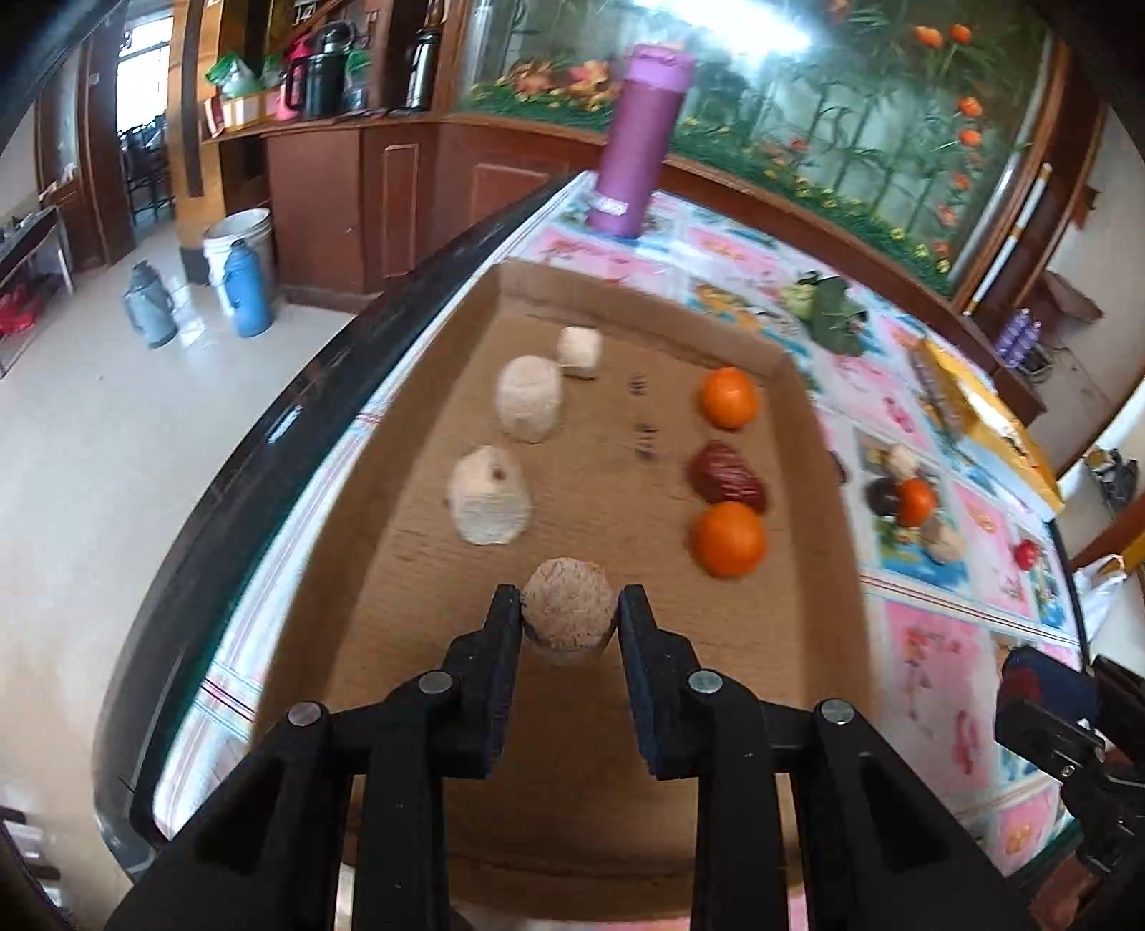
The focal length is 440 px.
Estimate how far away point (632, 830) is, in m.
0.119
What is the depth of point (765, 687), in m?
0.160
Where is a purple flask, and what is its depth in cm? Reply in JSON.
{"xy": [641, 140], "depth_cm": 32.4}
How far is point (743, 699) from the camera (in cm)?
7.3
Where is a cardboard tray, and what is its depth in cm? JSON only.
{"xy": [430, 645], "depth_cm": 14.7}
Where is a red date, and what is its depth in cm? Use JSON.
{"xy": [727, 476], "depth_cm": 19.7}
